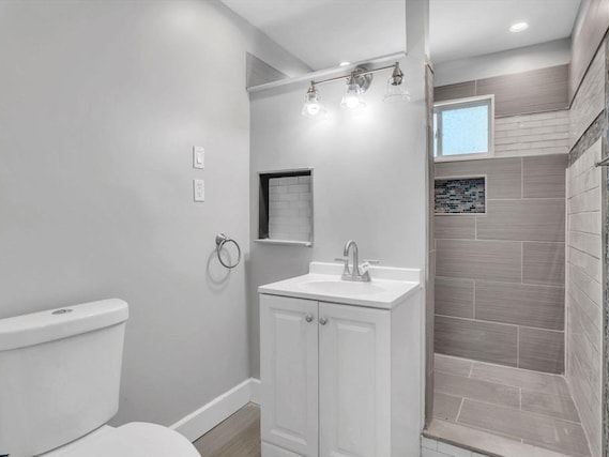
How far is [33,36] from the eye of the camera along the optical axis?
1.36 metres

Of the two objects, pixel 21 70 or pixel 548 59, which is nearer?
pixel 21 70

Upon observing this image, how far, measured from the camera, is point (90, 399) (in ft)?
4.31

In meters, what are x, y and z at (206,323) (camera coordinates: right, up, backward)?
(-0.57, -0.55, -2.10)

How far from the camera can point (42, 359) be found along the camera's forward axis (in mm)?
1200

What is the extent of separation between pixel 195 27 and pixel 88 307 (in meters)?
1.56

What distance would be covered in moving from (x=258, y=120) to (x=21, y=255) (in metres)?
1.51

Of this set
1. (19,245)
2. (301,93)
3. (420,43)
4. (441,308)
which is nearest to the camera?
(19,245)

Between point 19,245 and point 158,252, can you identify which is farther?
point 158,252

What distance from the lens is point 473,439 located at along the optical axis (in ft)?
5.83

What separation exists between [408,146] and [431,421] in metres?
1.49

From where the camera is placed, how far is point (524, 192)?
8.76ft

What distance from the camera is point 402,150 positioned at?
1.90 metres

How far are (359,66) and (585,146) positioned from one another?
1309 mm

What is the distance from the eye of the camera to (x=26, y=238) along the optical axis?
1.35 metres

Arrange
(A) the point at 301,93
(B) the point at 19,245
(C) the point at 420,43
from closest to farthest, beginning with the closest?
(B) the point at 19,245 → (C) the point at 420,43 → (A) the point at 301,93

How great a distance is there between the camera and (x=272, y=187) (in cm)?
243

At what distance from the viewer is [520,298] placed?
270 cm

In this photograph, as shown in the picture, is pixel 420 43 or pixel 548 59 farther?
pixel 548 59

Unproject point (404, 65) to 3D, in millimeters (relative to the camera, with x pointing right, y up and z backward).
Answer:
(524, 854, -1877)

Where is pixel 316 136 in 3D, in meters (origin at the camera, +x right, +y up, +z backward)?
(0.07, 0.56, -2.19)

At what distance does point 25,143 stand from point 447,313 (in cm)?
294

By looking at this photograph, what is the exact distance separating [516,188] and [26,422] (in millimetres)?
3066
